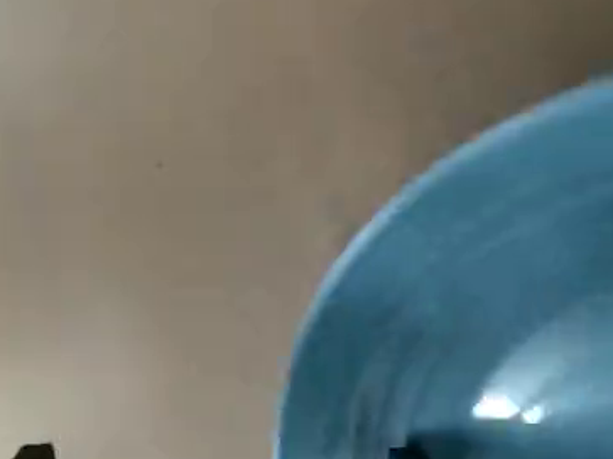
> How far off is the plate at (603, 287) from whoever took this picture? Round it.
It's roughly 11 cm from the lens.
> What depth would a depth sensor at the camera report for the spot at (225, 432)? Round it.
Its depth is about 20 cm.
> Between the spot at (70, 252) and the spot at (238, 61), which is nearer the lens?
The spot at (238, 61) is nearer the lens.
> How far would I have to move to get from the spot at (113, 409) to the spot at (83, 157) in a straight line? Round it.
Around 10 cm, point to point.
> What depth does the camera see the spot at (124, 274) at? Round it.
It's roughly 22 cm from the lens.
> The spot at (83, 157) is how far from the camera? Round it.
I'd estimate 22 cm.
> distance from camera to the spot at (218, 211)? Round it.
Approximately 17 cm.
